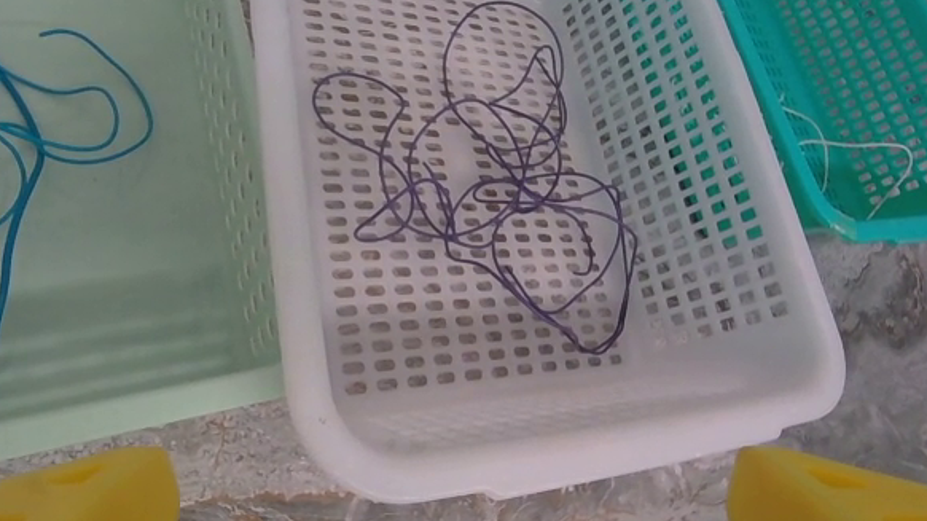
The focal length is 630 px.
left or right: the green basket at 101,407 position relative to gripper in the image? left
From the white basket at 563,454, is the gripper toward the left or right edge of the image? left
Does a forward move of 40 mm take the gripper's fingertips past the green basket at 101,407? Reply YES or NO. NO
